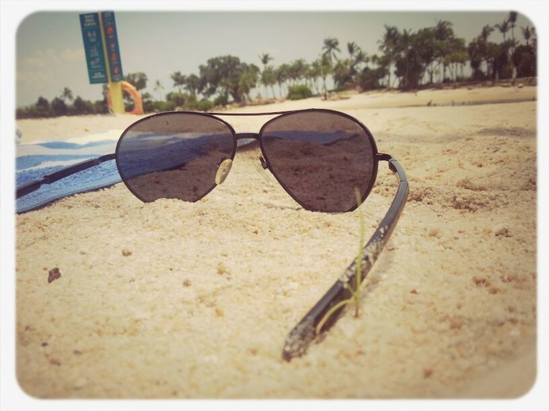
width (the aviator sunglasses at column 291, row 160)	12.0 centimetres
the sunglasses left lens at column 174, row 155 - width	5.9 centimetres
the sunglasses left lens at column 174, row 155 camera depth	20.5 centimetres
